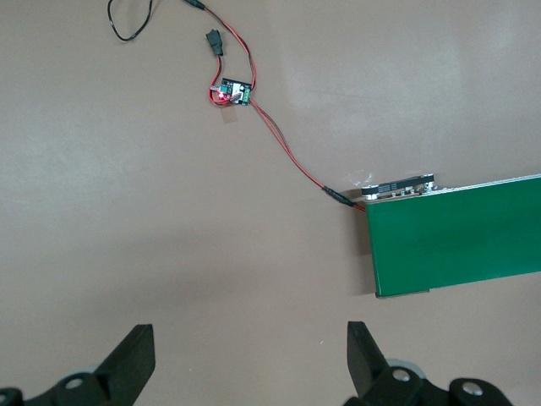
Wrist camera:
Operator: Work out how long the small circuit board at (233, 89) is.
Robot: about 4.8 cm
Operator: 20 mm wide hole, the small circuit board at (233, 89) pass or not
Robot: no
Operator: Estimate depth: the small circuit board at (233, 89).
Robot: about 53.0 cm
